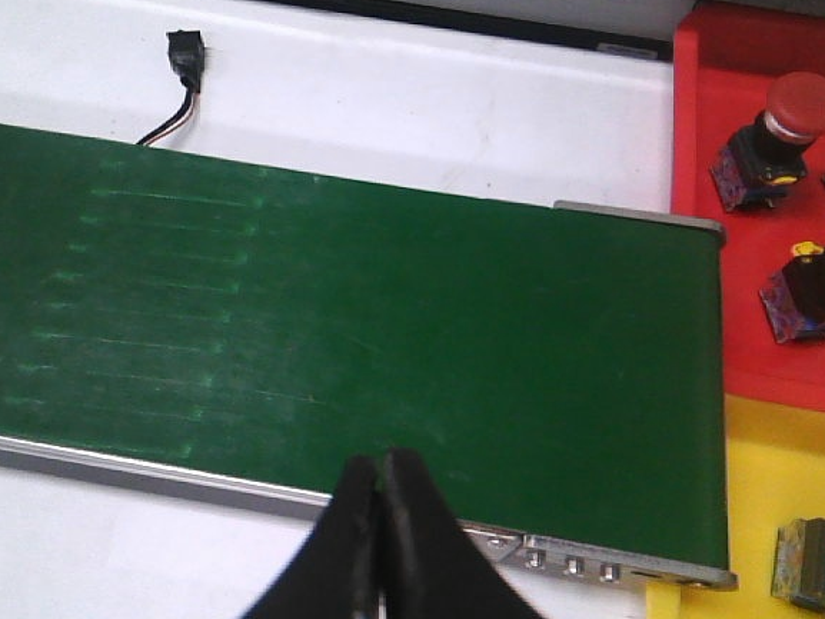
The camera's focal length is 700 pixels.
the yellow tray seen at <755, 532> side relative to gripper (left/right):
Right
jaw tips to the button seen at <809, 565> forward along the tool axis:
14.6 cm
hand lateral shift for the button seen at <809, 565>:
17.7 cm right
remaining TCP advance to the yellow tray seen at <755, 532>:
17.9 cm
